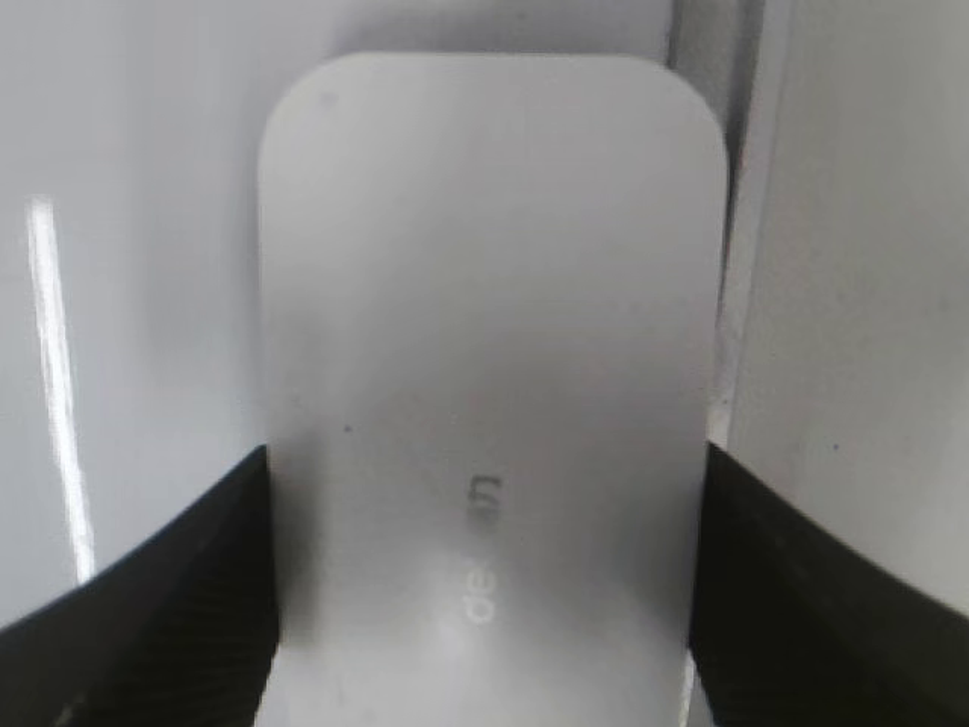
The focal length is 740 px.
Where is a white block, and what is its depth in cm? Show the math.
Location: (488, 394)
Edge pixels: (270, 390), (707, 390)
Apparent size = 707 - 270 = 437 px
Real size ≈ 5.8 cm
Depth = focal length × real size / apparent size = 740 × 5.8 / 437 = 9.8 cm
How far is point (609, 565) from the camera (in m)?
0.10
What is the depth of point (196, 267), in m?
0.14
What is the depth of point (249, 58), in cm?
13.2
